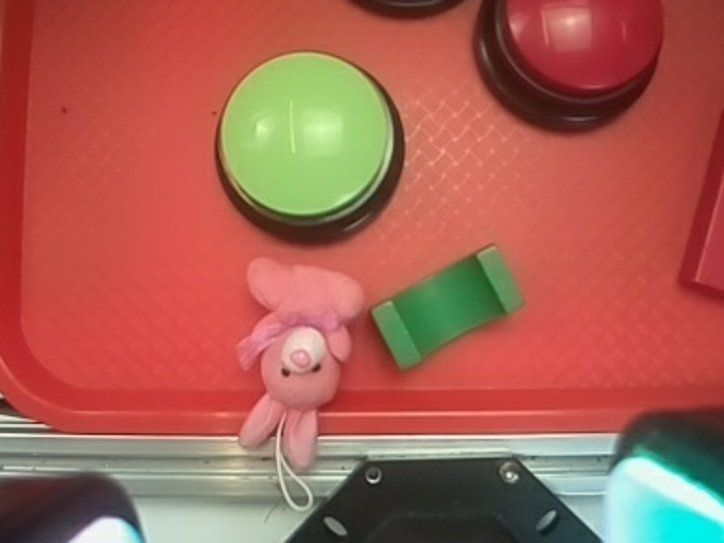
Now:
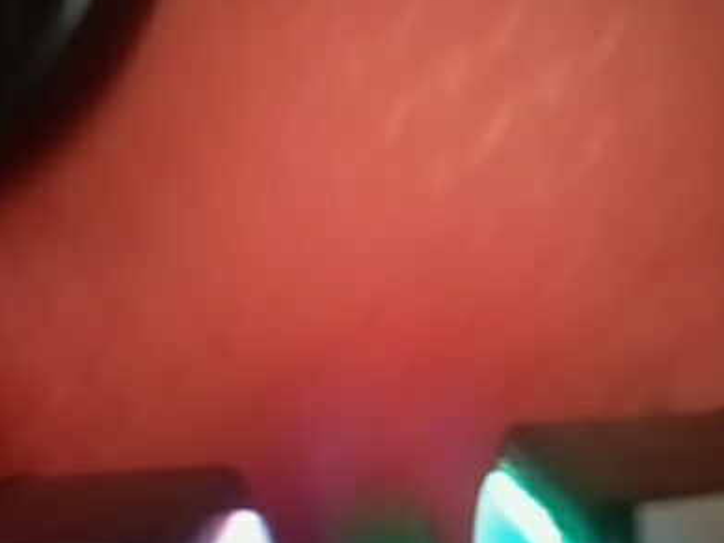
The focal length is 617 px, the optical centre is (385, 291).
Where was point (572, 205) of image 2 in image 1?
[514, 217]
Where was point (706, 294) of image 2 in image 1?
[548, 233]
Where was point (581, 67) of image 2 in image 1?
[512, 184]
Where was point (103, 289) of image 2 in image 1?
[401, 252]
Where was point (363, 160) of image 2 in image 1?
[463, 212]
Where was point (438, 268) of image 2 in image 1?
[485, 236]
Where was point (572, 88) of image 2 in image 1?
[510, 189]
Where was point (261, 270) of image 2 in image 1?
[442, 242]
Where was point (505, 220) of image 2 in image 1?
[499, 222]
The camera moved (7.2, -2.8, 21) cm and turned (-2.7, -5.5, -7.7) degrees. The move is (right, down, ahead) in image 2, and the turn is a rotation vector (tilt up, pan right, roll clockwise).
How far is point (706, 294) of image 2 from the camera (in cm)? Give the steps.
In image 1: (548, 233)
Lens distortion: small
Without the rotation = (548, 233) rotated by (2.7, 5.5, 7.7) degrees = (623, 229)
Disparity in x = 623 - 706 = -83 px
Pixels from centre = 623 - 385 = 238 px
Depth = (focal length × move right - pixels from centre × move ahead) / disparity = (617 × 7.2 - 238 × 21) / (-83) = (4442.4 - 4998) / (-83) = -555.6 / (-83) = 6.7 cm
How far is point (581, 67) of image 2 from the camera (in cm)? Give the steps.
In image 1: (512, 184)
Lens distortion: small
Without the rotation = (512, 184) rotated by (2.7, 5.5, 7.7) degrees = (592, 173)
Disparity in y = 173 - 67 = 106 px
Pixels from centre = 173 - 291 = -118 px
Depth = (focal length × move down - pixels from centre × move ahead) / disparity = (617 × (-2.8) - (-118) × 21) / 106 = (-1727.6 - (-2478)) / 106 = 750.4 / 106 = 7.1 cm
